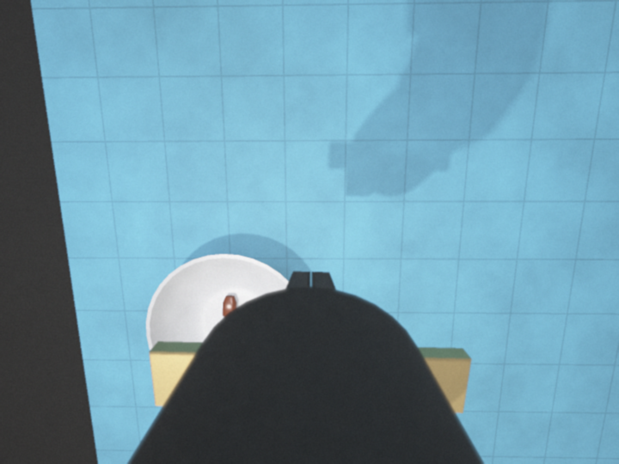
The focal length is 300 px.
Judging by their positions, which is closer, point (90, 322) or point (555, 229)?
point (555, 229)

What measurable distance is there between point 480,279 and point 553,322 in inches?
3.27

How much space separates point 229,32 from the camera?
243 mm

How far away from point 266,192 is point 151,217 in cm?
10.8

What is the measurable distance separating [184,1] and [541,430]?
20.16 inches

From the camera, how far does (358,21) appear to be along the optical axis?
23.9 centimetres

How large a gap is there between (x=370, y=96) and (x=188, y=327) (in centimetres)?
26.3

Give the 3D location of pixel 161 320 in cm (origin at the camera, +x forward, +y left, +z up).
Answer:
(26.2, 13.0, -7.8)

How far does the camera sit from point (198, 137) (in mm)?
257

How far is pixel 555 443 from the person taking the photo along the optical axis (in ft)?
0.991

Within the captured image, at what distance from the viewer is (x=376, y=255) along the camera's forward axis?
0.272 meters

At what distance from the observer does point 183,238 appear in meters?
0.273

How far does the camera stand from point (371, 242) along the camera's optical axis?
0.270 meters

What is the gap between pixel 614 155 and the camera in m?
0.253

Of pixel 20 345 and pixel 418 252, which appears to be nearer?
pixel 418 252

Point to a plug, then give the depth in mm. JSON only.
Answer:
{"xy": [229, 304], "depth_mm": 271}

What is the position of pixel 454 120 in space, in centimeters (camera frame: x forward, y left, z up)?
(25.1, -12.2, 9.4)

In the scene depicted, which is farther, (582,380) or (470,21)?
(582,380)
